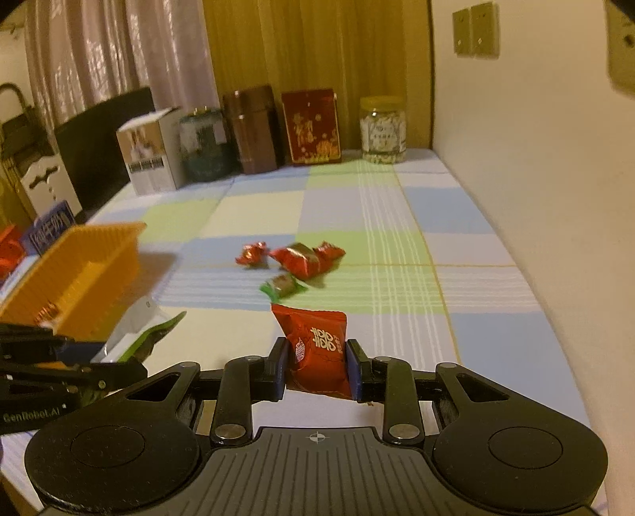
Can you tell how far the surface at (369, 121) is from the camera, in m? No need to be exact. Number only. 0.54
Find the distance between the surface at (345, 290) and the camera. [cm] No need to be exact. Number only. 32
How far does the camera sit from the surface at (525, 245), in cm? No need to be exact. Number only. 30
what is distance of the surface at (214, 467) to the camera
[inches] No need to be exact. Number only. 2
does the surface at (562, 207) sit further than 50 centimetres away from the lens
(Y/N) N
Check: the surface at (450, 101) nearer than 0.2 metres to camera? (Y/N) N
